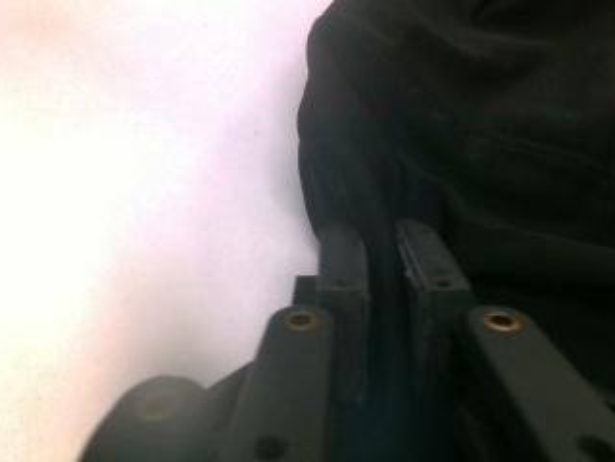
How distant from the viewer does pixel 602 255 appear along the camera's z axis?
9.6 centimetres

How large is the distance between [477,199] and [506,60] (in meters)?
0.068

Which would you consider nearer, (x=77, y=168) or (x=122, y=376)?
(x=122, y=376)

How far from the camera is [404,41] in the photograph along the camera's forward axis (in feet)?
0.450

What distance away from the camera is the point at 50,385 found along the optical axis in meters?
0.103

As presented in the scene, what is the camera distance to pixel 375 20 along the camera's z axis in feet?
0.451

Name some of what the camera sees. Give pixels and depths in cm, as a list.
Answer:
- black cloth (554, 145): 12.2 cm

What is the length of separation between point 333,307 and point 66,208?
9.5 cm

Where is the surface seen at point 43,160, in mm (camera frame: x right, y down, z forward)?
(-83, -22, 138)

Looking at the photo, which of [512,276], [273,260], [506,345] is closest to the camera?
[506,345]

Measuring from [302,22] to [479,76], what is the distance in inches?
2.92

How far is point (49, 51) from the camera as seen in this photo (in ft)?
0.534

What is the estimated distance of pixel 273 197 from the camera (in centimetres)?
12.6

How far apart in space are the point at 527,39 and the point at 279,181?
11.9 centimetres

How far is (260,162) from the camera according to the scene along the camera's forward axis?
0.134 meters

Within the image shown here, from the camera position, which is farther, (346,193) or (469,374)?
(346,193)

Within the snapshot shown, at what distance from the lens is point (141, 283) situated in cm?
11.5

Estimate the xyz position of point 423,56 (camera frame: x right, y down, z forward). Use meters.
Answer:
(0.040, -0.059, 0.139)
